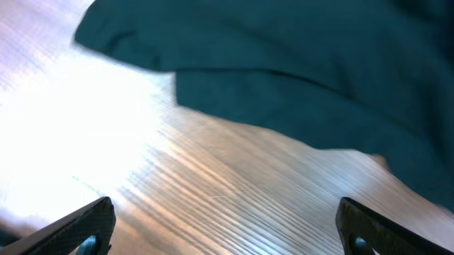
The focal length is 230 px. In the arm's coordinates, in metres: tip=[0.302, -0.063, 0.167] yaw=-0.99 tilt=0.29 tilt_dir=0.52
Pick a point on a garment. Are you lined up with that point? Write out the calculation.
Garment: at (325, 71)
Going straight down, the gripper lands at: (224, 131)
Offset right in the image ≈ 0.113 m
Offset up in the image ≈ 0.070 m
Image right, in the arm's axes = (cos(yaw), sin(yaw)) = (cos(-0.99), sin(-0.99)) = (0.549, -0.836)
Image up, in the arm's axes = (-sin(yaw), cos(yaw)) = (0.836, 0.549)
Move = offset right · image right + offset up · image up = 0.113 · (0.549, -0.836) + 0.070 · (0.836, 0.549) = (0.121, -0.056) m
Goal = tip + move = (0.302, -0.063) + (0.121, -0.056) = (0.423, -0.119) m
Distance to move = √(0.121² + (-0.056)²) = 0.133 m
Lined up (within 0.02 m)? 0.133 ≥ 0.02, so no
